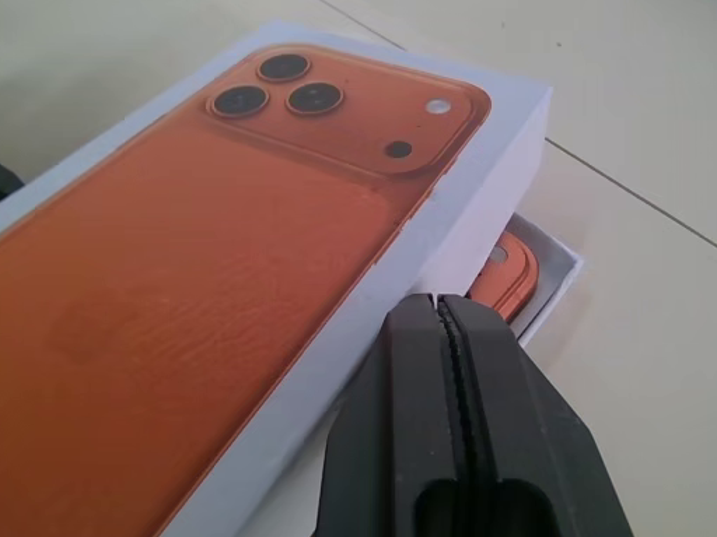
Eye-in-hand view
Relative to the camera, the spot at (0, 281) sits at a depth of 0.11 meters.
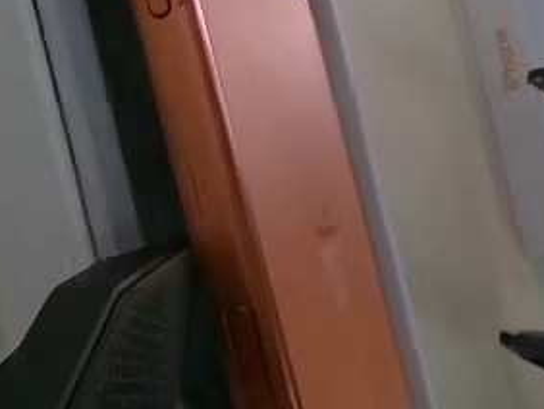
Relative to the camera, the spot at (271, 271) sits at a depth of 0.10 meters.
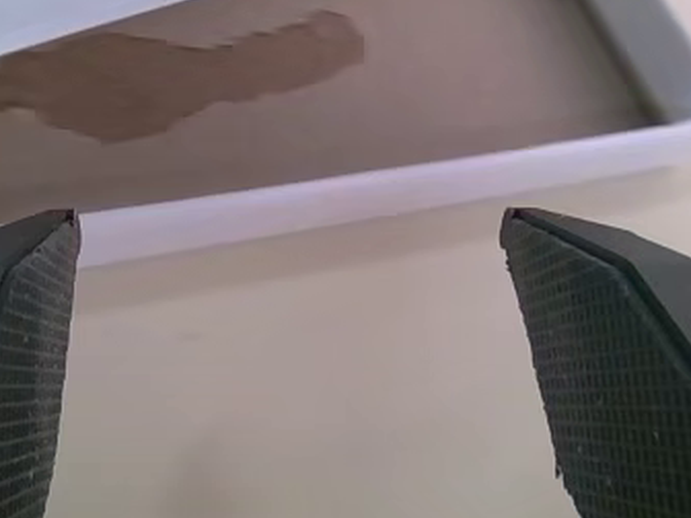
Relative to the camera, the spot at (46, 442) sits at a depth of 0.08 meters.
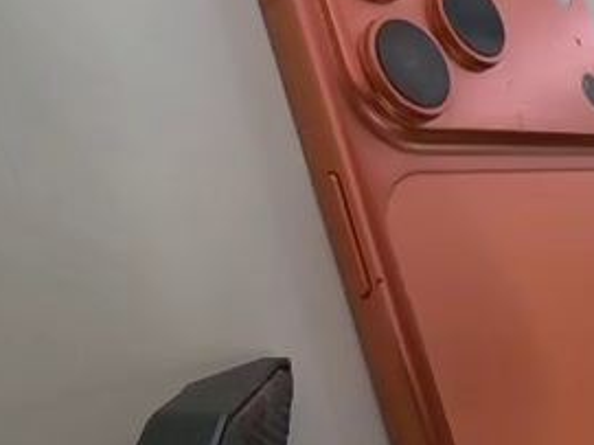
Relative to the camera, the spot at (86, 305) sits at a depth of 0.10 meters.
